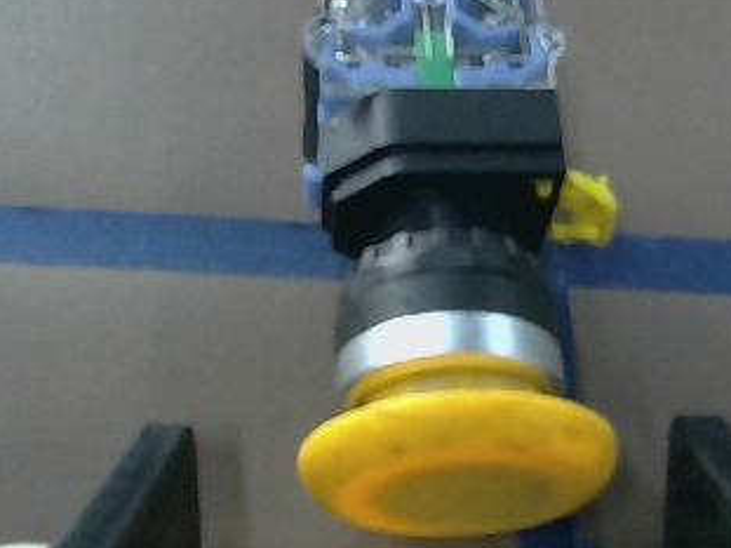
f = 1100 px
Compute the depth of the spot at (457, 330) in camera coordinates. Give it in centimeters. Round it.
approx. 13 cm
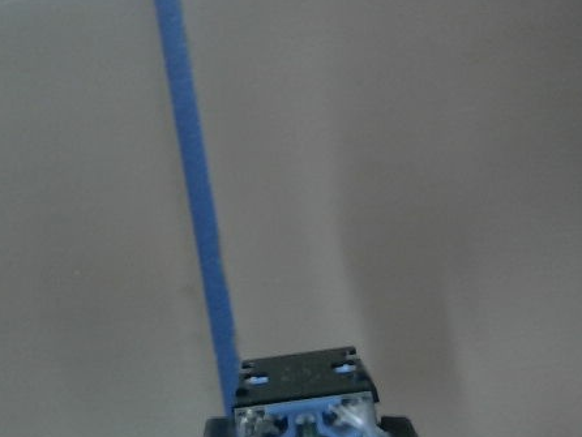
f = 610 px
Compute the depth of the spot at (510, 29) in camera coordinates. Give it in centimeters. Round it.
approx. 22 cm
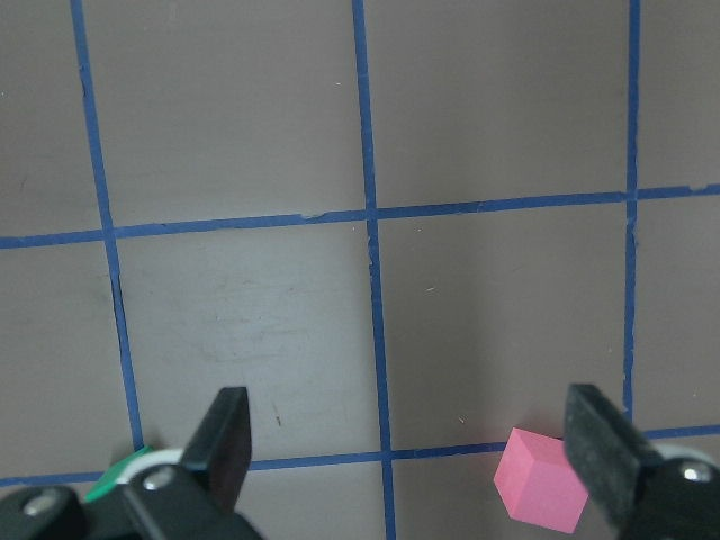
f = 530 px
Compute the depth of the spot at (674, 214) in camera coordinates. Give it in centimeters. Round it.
approx. 48 cm
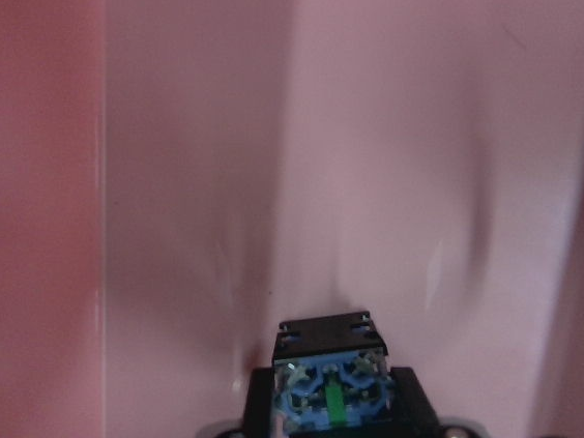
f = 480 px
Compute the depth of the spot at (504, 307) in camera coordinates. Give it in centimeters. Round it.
approx. 16 cm
